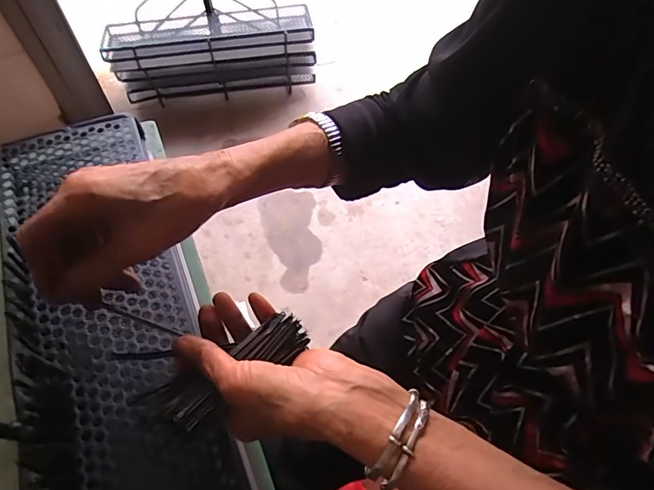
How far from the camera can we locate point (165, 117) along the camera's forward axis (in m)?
1.45

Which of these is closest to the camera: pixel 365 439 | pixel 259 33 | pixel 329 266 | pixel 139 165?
pixel 365 439

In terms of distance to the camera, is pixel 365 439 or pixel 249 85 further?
pixel 249 85

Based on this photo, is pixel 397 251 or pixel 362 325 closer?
pixel 362 325

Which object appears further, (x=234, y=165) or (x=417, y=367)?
(x=417, y=367)

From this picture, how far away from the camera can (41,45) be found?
1306mm

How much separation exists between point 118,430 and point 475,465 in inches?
10.17

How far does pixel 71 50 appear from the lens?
4.564 ft

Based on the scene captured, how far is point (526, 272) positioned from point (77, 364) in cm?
35.5

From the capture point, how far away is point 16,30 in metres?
1.24

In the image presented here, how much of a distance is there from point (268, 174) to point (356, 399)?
6.73 inches

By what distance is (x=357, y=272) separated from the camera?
120.2cm

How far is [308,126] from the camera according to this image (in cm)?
36.6

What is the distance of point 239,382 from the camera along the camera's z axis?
275 millimetres

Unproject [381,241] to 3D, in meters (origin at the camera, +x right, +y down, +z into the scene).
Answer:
(0.154, -0.011, 1.255)

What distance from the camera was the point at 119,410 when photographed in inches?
13.55

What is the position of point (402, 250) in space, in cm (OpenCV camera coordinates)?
(21.1, 1.5, 124.0)

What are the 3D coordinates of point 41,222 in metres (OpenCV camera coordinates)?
(-0.170, -0.013, 0.263)

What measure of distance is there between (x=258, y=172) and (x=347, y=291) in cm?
86.5

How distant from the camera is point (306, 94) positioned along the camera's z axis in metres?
1.60

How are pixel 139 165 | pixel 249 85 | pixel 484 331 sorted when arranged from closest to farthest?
pixel 139 165 → pixel 484 331 → pixel 249 85

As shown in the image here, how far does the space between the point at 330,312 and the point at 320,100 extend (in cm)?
89.5

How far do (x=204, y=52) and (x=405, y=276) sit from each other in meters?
0.91
